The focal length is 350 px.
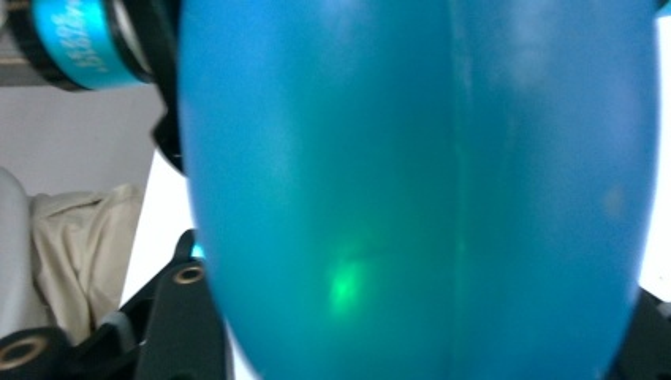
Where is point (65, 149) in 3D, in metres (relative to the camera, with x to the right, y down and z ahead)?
(-0.897, -0.133, 1.137)

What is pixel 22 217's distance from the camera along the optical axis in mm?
351

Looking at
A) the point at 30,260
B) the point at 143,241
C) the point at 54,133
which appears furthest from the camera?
the point at 54,133

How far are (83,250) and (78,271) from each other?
22 mm

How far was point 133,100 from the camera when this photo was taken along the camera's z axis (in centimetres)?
123.1

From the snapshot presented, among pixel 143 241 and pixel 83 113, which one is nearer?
pixel 143 241

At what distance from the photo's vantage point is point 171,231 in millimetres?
261

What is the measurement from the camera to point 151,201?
27.4 cm

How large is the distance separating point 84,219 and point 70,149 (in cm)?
98.7

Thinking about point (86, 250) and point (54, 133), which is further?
point (54, 133)

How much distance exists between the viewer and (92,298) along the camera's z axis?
0.373 m

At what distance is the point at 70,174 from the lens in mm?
1086

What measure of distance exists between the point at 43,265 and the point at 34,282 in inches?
0.79

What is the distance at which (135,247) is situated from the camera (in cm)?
25.6

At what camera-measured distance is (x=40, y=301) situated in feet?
1.128

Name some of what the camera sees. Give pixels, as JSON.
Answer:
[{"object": "blue bottle", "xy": [420, 182]}]

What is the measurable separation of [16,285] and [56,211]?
81 mm

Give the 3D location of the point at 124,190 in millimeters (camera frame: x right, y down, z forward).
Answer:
(-250, 1, 406)
